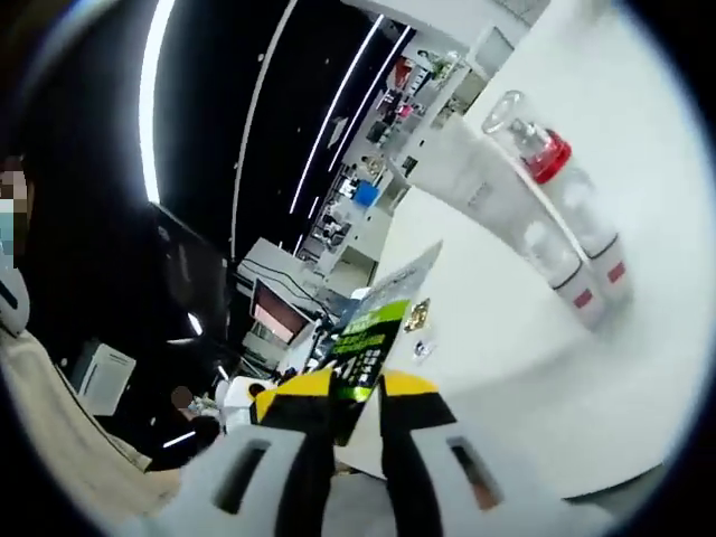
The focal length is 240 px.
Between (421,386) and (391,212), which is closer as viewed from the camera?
(421,386)

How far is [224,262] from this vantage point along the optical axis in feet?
1.789

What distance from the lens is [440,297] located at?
39.9 centimetres

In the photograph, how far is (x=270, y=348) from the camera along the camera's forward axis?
515.0 centimetres

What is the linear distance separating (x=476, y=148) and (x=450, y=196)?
0.039 meters

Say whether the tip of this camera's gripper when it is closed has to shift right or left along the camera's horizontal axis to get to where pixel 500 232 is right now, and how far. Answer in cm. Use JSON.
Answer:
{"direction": "right", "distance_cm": 9.6}

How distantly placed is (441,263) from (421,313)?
112 millimetres

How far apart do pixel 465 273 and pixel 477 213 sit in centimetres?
23.4

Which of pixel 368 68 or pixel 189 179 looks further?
pixel 368 68

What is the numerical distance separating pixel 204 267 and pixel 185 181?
239.3 centimetres

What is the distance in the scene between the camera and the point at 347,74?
11.085 ft

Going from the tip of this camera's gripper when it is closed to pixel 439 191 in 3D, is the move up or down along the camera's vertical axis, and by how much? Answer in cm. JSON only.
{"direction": "up", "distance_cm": 10.7}

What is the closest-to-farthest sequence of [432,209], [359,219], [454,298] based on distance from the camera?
[454,298]
[432,209]
[359,219]

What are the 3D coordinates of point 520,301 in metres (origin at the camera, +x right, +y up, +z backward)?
(0.187, -0.039, -0.218)

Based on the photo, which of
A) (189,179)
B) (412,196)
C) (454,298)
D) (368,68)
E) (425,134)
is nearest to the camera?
(454,298)

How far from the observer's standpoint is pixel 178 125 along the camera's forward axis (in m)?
1.493

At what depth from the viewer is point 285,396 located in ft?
0.277

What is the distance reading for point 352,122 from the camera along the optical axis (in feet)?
16.110

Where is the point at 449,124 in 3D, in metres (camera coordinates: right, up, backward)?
(0.059, 0.090, -0.121)

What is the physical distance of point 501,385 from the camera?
7.22 inches

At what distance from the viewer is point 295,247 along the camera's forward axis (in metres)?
6.224

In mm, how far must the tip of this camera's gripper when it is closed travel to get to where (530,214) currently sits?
146

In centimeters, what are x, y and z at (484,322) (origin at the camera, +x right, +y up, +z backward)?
(16.3, -7.1, -26.0)

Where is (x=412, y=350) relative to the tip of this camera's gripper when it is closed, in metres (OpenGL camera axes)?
(0.088, -0.094, -0.264)

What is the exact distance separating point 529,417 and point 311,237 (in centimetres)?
626.2

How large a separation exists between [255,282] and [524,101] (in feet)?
2.552
